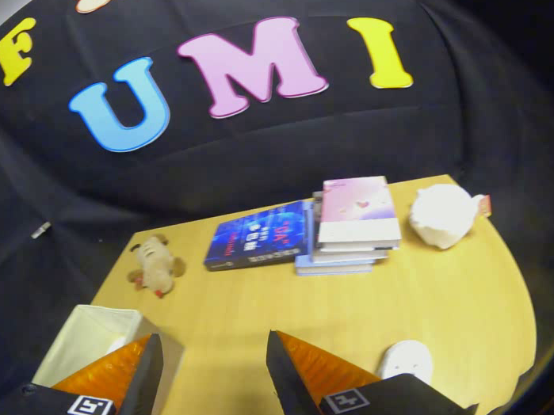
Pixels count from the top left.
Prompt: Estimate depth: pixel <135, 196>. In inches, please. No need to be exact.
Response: 35in

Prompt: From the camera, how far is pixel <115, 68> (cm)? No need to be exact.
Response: 60cm

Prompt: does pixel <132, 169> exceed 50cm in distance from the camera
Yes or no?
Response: Yes

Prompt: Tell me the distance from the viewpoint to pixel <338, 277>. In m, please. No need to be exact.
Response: 0.52m

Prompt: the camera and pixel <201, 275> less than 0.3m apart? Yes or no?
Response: No

